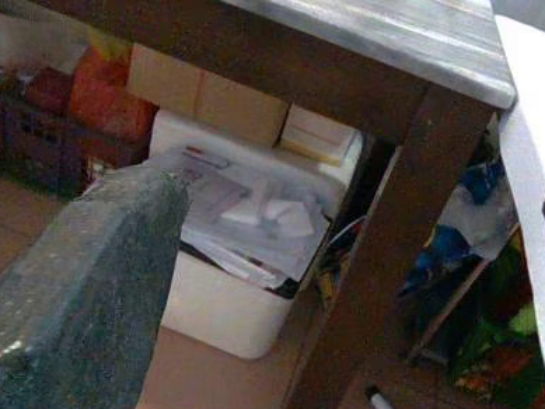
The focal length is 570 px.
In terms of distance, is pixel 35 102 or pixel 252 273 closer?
pixel 252 273

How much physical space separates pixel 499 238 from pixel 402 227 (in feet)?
1.290

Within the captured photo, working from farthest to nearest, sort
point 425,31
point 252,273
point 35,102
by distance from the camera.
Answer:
point 35,102 > point 252,273 > point 425,31

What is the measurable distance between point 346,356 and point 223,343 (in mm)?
418

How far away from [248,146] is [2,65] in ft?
1.786

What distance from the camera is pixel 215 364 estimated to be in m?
1.072

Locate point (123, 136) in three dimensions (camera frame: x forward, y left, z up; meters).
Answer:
(1.166, 0.293, 0.138)

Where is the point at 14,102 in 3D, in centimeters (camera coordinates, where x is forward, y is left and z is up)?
(118.8, 51.2, 20.6)

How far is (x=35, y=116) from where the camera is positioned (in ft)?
3.909

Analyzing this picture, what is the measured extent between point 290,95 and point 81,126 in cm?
76.4

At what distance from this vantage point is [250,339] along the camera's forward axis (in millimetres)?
1054

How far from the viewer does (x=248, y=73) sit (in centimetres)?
52.4

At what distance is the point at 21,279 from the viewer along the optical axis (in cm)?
6.7

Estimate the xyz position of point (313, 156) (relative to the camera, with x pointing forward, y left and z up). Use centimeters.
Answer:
(107.8, -8.0, 9.3)

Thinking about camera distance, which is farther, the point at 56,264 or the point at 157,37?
the point at 157,37

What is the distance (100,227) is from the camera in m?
0.076

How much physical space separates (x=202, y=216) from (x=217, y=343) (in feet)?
0.879

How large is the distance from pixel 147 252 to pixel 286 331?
1.111 metres

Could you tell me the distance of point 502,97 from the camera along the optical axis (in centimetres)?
46.1

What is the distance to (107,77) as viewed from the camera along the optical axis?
1121 mm

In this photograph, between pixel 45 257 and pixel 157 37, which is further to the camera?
pixel 157 37

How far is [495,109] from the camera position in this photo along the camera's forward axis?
0.476 m

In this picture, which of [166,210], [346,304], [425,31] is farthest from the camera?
[346,304]
